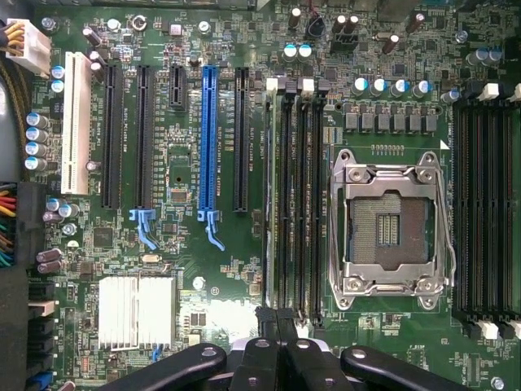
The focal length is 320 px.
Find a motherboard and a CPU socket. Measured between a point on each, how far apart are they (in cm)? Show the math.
Motherboard: at (196, 270), depth ≈ 20.5 cm
CPU socket: at (390, 229), depth ≈ 20.7 cm
Offset in the image plane ≈ 12.8 cm
Depth offset = 20.7 - 20.5 = 0.2 cm
Distance = √(offset in the image plane² + depth offset²) = √(12.8² + 0.2²) = 12.8 cm
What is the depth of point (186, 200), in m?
0.206
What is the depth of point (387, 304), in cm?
20.8
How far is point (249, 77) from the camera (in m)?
0.210
